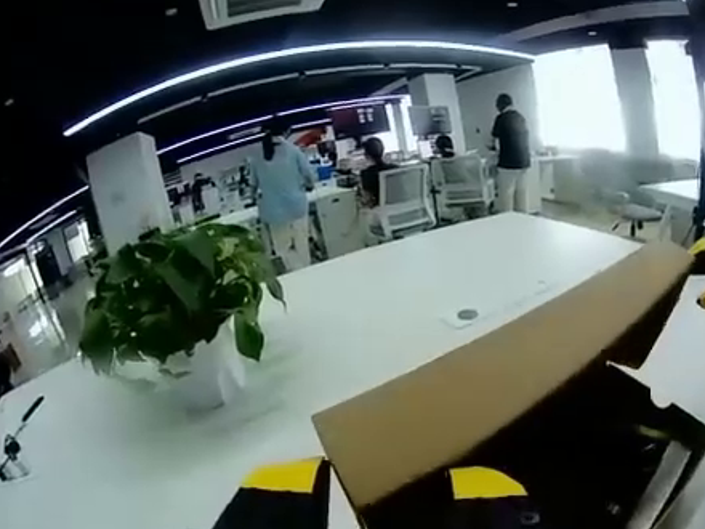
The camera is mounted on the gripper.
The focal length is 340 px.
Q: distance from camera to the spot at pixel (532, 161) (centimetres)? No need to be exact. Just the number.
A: 352
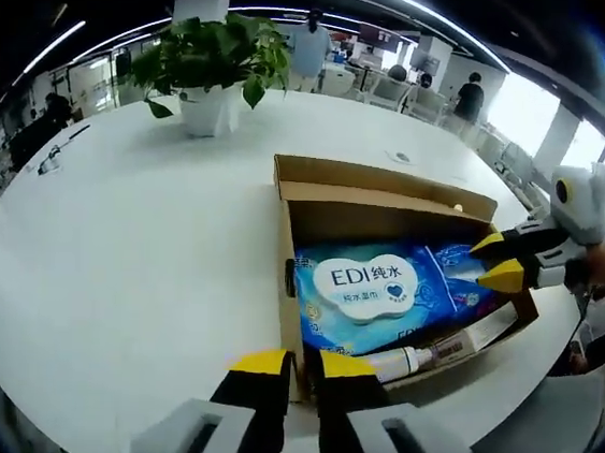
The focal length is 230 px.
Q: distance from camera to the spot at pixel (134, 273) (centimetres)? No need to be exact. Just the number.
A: 21
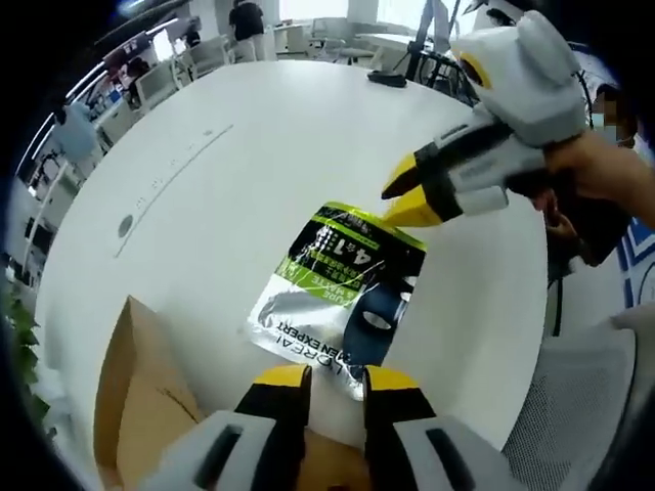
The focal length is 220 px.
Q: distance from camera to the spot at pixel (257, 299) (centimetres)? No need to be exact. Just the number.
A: 18
